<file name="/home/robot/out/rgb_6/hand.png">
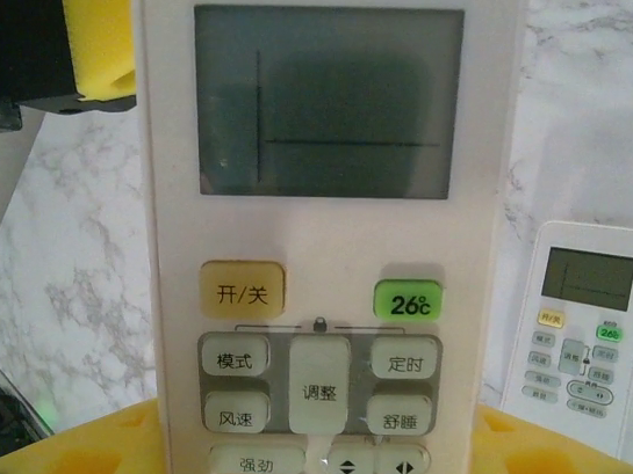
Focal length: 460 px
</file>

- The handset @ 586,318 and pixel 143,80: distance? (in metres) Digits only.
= 0.236
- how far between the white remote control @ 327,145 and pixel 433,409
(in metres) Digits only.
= 0.046
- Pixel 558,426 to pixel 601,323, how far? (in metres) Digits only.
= 0.054
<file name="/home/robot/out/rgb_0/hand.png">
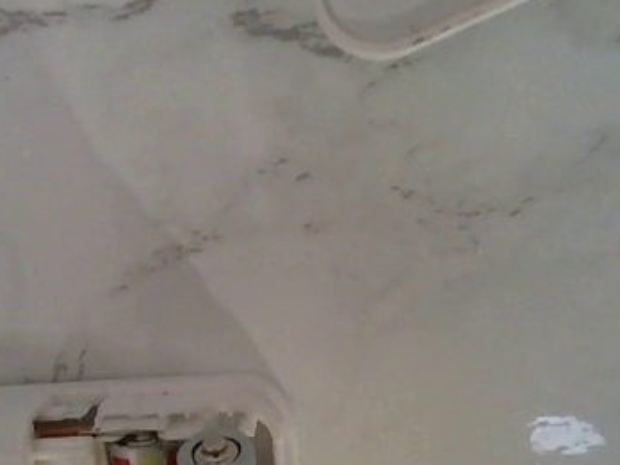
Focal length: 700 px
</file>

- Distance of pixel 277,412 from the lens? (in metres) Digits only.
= 0.100
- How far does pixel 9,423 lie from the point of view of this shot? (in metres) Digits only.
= 0.090
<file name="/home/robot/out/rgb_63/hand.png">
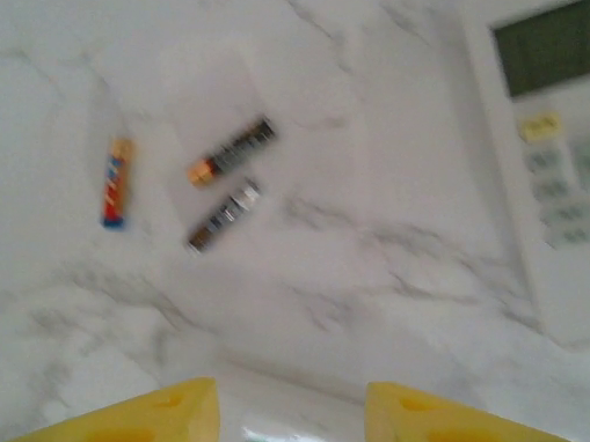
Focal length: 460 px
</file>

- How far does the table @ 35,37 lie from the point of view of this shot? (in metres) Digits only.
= 0.229
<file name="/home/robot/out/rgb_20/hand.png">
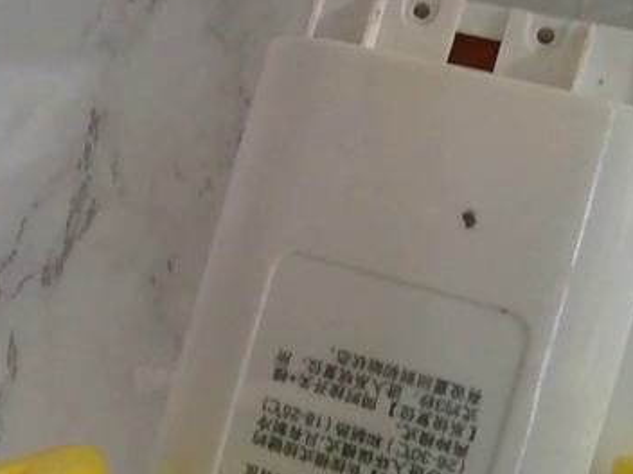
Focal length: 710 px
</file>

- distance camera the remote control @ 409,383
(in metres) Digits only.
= 0.080
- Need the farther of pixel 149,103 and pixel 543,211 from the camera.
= pixel 149,103
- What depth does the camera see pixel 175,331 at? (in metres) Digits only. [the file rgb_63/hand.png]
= 0.215
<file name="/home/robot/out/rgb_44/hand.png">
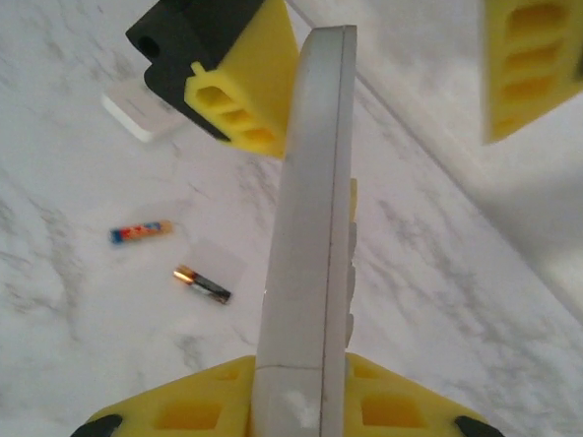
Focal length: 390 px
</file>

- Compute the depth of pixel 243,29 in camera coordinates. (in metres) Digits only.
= 0.116
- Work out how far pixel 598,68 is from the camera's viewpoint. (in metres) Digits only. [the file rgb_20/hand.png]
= 0.082
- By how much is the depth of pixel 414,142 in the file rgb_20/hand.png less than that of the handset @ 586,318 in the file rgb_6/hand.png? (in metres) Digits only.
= 0.143
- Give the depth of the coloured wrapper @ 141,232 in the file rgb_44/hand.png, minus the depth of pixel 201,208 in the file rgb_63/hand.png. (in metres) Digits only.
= 0.062
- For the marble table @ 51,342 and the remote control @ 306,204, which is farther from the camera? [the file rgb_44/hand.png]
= marble table
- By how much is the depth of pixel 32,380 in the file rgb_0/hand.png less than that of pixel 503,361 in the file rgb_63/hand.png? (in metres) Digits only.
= 0.073
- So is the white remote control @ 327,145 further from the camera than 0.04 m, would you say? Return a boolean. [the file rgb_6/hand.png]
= true
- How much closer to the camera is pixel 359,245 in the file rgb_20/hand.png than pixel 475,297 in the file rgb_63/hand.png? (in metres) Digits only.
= 0.094
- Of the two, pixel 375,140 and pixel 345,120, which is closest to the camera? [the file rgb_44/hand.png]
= pixel 345,120
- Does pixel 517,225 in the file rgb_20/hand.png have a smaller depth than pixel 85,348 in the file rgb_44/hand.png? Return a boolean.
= true
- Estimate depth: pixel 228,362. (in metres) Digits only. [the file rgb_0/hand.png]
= 0.100
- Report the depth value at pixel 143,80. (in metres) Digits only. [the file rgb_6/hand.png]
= 0.065
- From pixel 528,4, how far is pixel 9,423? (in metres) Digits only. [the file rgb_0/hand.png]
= 0.086
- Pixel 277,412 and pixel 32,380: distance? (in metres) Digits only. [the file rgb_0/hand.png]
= 0.038
